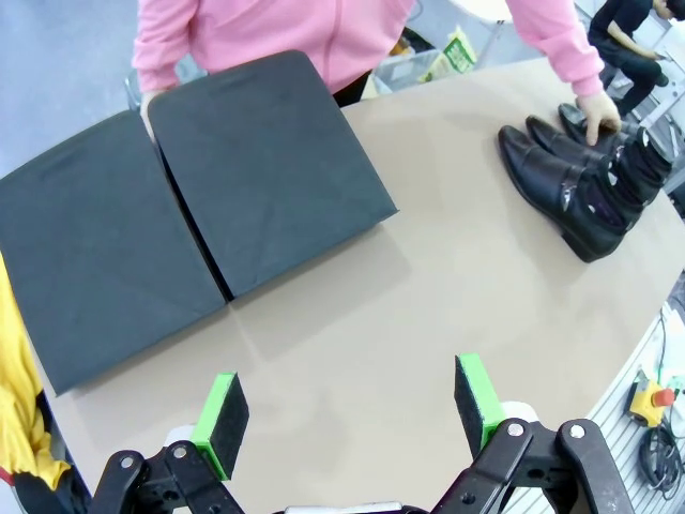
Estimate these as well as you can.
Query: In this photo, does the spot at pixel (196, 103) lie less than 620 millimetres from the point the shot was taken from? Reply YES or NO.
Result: YES
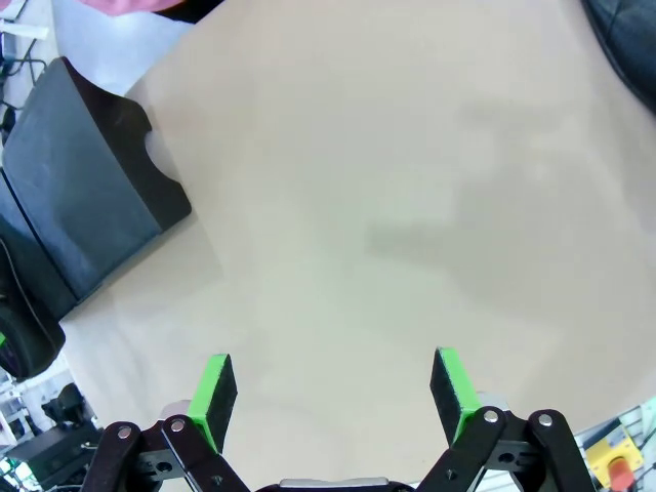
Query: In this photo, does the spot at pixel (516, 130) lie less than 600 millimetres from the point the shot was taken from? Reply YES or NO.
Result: YES
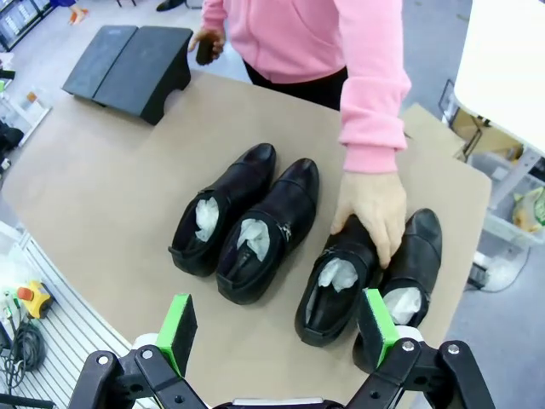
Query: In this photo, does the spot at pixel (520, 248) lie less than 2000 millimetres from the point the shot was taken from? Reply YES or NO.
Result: YES
